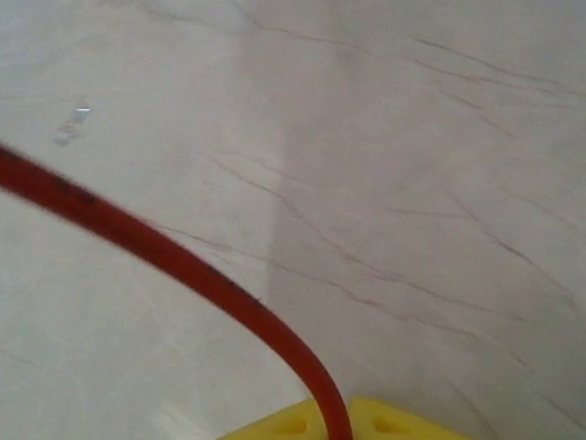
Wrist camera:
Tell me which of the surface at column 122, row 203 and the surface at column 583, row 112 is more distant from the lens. the surface at column 122, row 203
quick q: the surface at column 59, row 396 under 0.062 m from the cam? no
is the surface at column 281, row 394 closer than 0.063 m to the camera no
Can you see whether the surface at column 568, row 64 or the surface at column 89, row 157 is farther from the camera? the surface at column 89, row 157
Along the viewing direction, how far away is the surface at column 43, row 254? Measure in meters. around 0.134 m
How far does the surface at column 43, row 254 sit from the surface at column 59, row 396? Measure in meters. around 0.033 m
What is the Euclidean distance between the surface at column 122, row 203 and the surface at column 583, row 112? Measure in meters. around 0.098 m
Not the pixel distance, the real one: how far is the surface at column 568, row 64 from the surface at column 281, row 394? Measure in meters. around 0.080 m
